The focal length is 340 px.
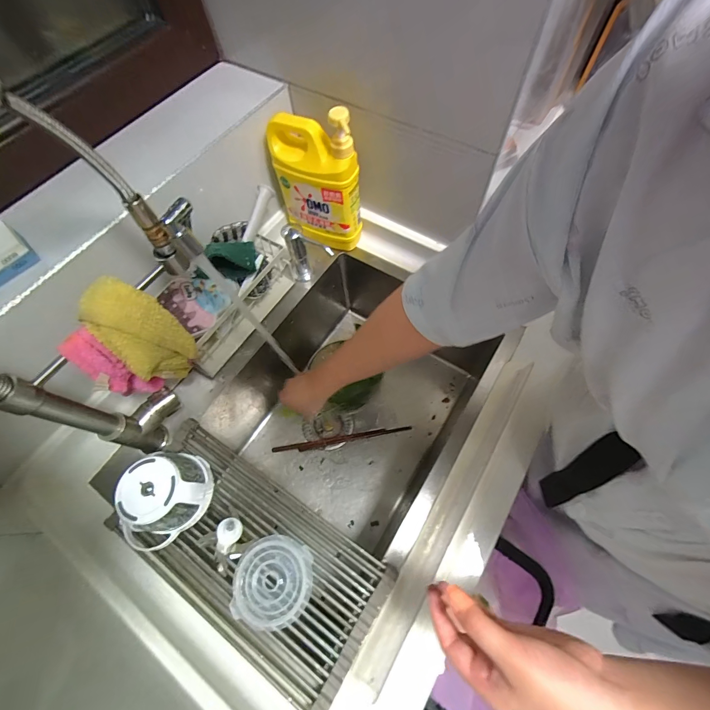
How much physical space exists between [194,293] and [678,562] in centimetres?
61.3

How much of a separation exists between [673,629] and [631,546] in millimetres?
217

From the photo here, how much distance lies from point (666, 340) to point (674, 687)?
9.86 inches

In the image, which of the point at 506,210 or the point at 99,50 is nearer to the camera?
the point at 506,210

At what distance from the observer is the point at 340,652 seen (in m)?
0.41

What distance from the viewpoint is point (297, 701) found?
39.0cm

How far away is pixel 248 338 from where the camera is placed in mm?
599

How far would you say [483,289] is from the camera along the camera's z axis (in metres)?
0.30

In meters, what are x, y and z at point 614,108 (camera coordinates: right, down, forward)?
(0.134, -0.128, 0.173)

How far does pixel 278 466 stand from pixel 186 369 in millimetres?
320

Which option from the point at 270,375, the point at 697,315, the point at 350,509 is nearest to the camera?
the point at 697,315

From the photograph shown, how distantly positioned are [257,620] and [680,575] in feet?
1.42

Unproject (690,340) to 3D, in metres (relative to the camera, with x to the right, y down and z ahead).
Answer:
(0.188, -0.009, 0.192)

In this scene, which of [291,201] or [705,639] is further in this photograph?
[291,201]

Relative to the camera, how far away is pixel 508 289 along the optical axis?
296 millimetres

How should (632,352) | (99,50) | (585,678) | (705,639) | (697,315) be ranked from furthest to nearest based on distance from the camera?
(99,50) > (705,639) > (585,678) > (632,352) > (697,315)

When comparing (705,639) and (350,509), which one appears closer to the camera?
(705,639)

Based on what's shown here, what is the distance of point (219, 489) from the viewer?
0.50 metres

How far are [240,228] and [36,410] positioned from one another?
1.219 ft

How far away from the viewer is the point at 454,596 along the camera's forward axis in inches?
11.60

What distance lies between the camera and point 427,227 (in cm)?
58.6

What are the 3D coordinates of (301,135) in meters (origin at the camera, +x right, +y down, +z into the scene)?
(-0.082, -0.336, 0.513)

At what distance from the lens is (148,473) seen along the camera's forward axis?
42.5 centimetres
